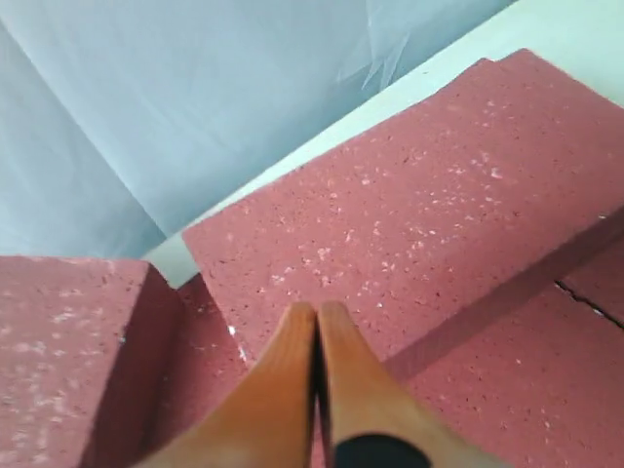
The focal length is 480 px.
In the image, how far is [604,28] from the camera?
1.411 ft

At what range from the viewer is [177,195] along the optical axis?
0.392 m

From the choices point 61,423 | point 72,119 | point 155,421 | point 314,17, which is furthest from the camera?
point 314,17

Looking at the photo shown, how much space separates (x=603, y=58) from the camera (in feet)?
1.339

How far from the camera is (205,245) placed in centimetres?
25.1

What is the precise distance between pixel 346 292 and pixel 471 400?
0.270 ft

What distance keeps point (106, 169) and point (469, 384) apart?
0.270 meters

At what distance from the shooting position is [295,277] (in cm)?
23.2

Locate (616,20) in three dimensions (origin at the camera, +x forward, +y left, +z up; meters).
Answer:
(0.433, -0.274, 0.171)

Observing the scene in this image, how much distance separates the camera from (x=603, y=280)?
25.5cm

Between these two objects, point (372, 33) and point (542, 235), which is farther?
point (372, 33)

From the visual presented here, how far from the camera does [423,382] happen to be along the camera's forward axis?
243 millimetres

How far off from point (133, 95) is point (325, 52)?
15.5 cm

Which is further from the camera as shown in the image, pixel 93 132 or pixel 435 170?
pixel 93 132

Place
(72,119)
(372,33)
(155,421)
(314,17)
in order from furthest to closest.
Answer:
(372,33), (314,17), (72,119), (155,421)

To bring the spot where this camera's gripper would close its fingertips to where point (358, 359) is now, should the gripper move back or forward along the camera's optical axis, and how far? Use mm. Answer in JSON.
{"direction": "back", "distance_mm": 32}

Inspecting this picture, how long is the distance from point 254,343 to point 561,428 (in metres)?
0.146

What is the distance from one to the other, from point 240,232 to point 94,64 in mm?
141

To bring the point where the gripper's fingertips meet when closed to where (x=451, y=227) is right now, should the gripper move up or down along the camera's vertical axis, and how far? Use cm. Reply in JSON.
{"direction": "up", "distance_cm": 2.4}

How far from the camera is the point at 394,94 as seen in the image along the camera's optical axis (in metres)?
0.433

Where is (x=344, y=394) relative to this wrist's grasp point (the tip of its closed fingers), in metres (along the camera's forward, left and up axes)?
(-0.043, -0.004, 0.003)

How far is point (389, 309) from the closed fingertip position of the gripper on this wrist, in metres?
0.102

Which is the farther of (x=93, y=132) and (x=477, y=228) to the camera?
(x=93, y=132)

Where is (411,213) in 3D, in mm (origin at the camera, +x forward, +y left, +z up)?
(242, -51, 0)

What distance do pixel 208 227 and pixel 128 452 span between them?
11.5 centimetres

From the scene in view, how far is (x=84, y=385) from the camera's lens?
218 millimetres

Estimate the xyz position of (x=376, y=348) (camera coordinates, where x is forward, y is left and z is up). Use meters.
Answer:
(0.207, -0.028, -0.059)
